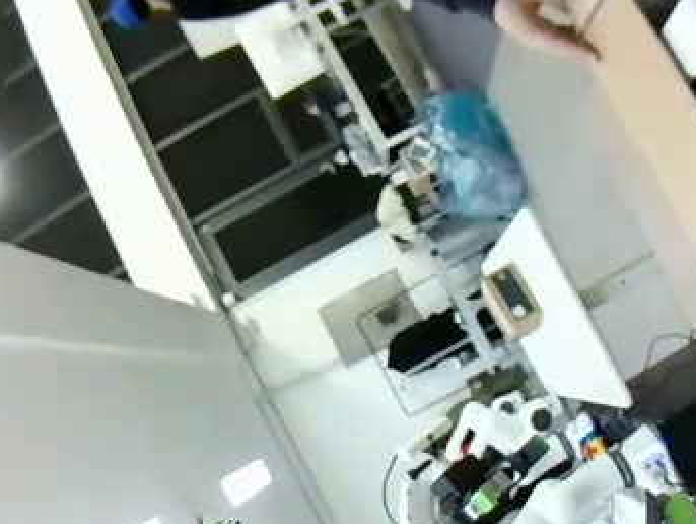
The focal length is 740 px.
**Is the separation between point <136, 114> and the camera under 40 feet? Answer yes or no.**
yes

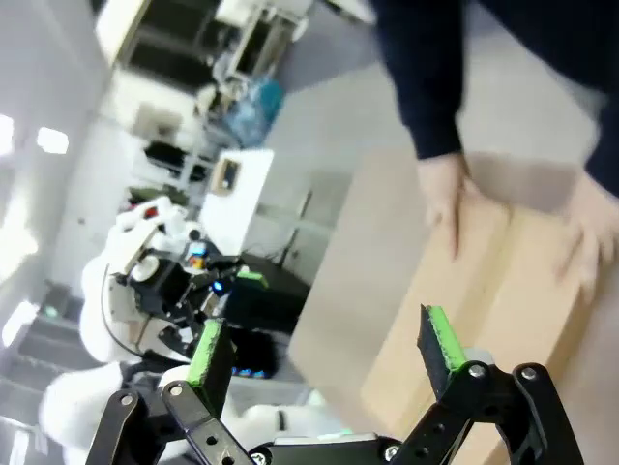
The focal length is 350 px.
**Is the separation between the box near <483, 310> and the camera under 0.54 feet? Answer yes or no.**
no

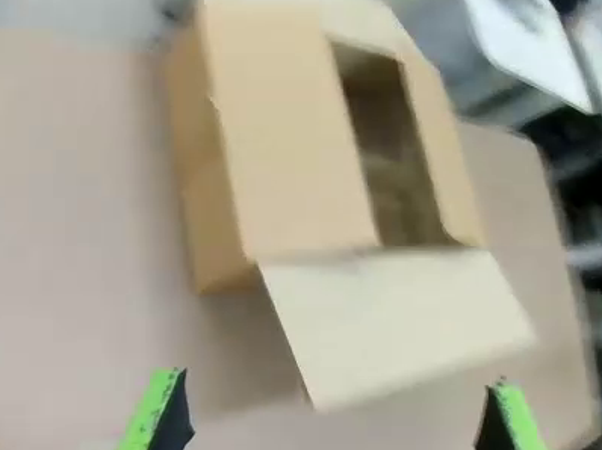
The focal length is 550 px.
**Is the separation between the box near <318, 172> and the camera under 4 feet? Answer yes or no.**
yes

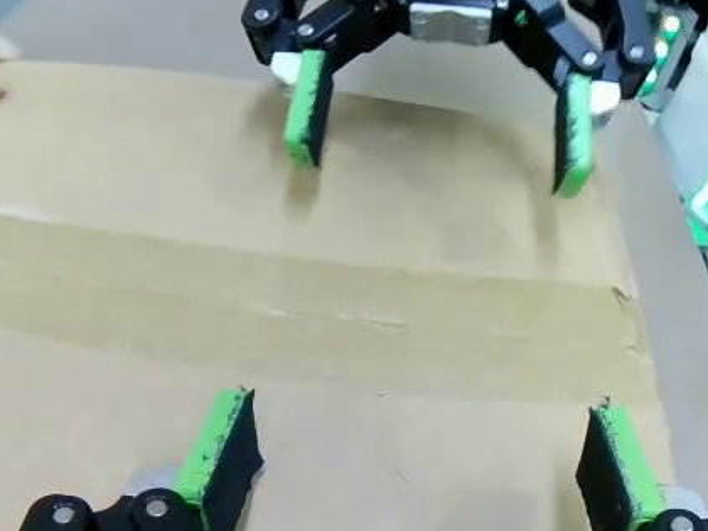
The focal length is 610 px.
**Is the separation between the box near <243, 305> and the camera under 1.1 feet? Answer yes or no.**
yes

